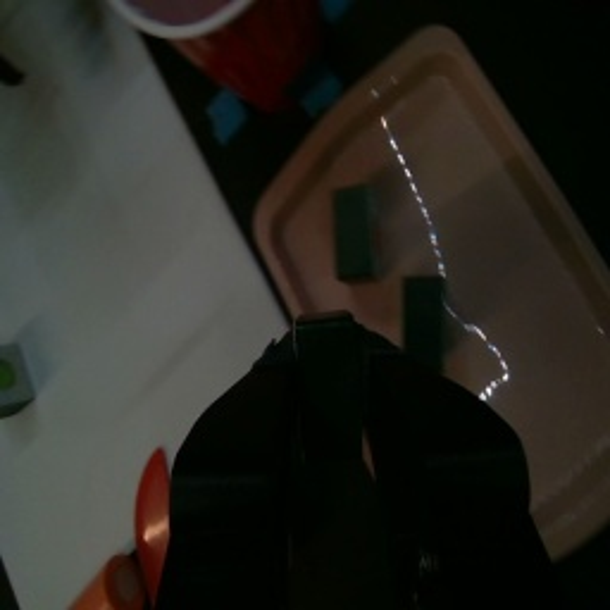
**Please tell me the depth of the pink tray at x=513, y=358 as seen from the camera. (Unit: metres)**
0.208 metres

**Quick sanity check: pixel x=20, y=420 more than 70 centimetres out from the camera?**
nope

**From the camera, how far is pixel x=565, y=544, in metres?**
0.195 metres

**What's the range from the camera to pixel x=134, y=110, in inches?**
10.6 inches

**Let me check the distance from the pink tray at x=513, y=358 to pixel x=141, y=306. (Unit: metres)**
0.242 metres

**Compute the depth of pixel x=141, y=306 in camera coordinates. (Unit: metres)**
0.265 metres

